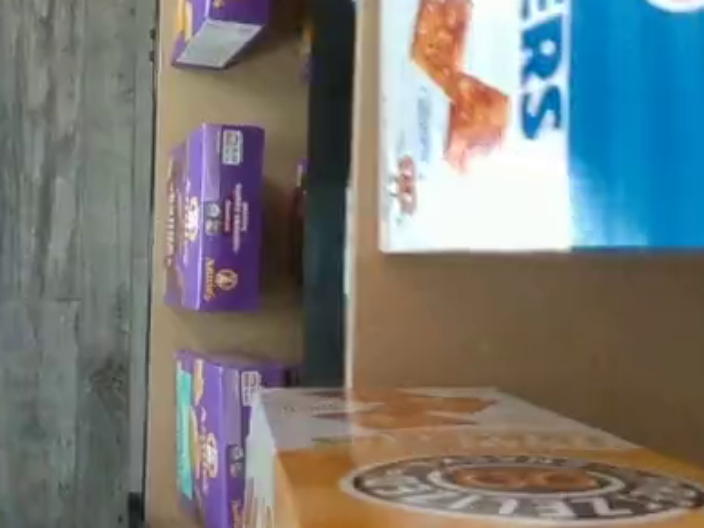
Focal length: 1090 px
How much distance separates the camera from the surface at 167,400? 98.1 centimeters
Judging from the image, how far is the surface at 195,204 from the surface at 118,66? 28.1 centimeters
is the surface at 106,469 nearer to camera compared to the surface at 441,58 No
